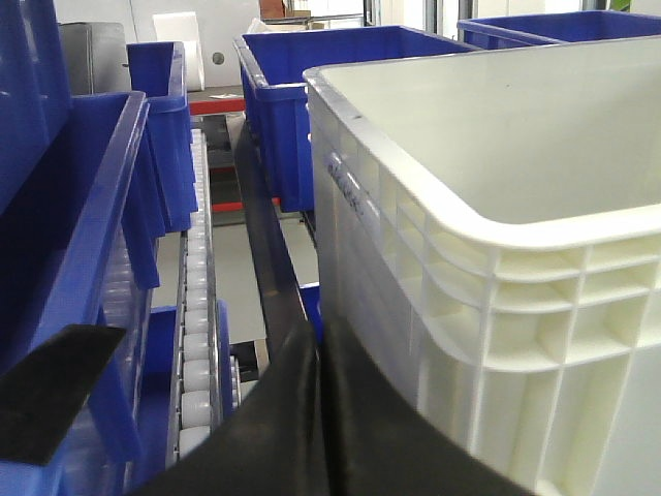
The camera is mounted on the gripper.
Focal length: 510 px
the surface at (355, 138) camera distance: 10.2 in
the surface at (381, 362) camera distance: 11.9 in
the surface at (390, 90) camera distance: 16.0 in
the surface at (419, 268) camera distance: 8.1 in
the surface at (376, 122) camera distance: 16.3 in
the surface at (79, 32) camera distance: 30.4 in
